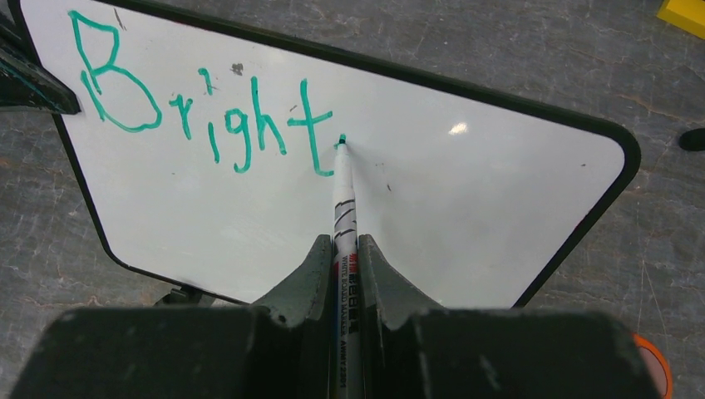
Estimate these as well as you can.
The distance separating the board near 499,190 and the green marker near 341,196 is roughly 80 mm.
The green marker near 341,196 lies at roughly 151 mm from the camera.
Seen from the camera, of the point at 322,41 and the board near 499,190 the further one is the point at 322,41.
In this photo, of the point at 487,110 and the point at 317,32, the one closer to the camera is the point at 487,110.
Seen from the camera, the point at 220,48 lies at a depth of 162 mm.
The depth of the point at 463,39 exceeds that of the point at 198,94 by 169 mm.
